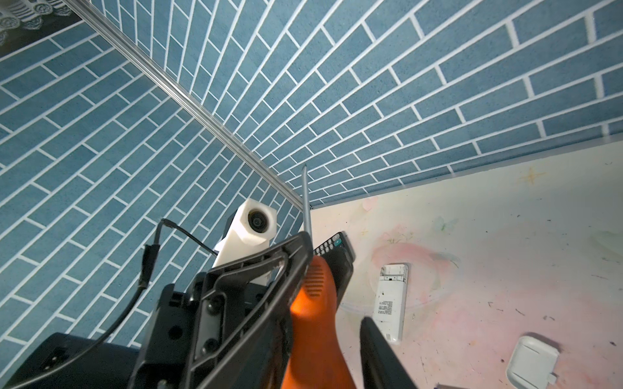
Prompt: How far is the surface at column 363, row 245 from where the picture was taken?
Response: 0.544 metres.

Prompt: How far are the surface at column 115, row 161 and the surface at column 98, row 241 from each other?
Response: 0.197 metres.

Prompt: how far past the surface at column 394, row 21 is the surface at column 98, row 241, depth-wise
Response: 0.204 metres.

Prompt: Tell me how far into the scene the surface at column 305, row 284 sits, measured from the camera.
Response: 0.096 metres.

Prompt: Need depth of the surface at column 237, row 166 from the camera.
Response: 0.789 metres.

Prompt: dist the surface at column 394, row 21 to the surface at column 305, row 284?
Response: 0.404 metres.

Prompt: Is the separation between the surface at column 115, row 161 and the camera under 1.3 metres? Return a boolean.
Response: True

Prompt: Depth to the surface at column 393, row 156, please.
Response: 0.543 metres.

